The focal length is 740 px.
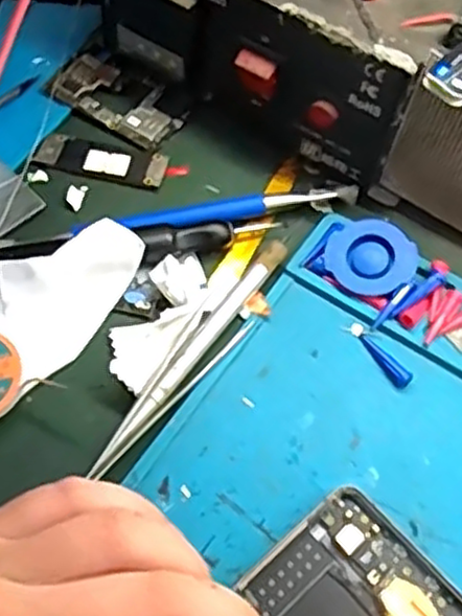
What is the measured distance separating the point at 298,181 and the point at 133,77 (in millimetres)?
109

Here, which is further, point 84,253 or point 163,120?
point 163,120

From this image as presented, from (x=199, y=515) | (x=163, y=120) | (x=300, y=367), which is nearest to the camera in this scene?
(x=199, y=515)

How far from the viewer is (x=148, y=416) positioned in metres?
0.30

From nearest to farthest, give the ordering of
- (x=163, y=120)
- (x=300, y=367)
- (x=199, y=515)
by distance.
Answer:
(x=199, y=515), (x=300, y=367), (x=163, y=120)

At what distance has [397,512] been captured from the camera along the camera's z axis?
286 millimetres

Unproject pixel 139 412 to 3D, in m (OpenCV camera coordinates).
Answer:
(-0.037, 0.041, 0.296)

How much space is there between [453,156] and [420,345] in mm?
80

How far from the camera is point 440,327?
1.043ft

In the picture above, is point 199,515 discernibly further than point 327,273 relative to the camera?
No

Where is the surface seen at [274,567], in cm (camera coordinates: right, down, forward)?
(1.4, 9.0, 27.1)

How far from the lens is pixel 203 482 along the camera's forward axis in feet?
0.95

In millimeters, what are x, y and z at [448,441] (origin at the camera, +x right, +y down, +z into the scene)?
(84, 51, 301)

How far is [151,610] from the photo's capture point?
0.690 ft

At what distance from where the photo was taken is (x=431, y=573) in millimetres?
272

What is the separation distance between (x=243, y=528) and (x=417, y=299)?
11.9cm

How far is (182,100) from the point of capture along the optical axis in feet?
1.26

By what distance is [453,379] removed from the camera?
0.31m

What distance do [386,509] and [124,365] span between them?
0.11m

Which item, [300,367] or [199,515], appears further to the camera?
[300,367]

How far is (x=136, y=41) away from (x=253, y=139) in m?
0.08

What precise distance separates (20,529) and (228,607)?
66 mm

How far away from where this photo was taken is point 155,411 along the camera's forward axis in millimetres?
298
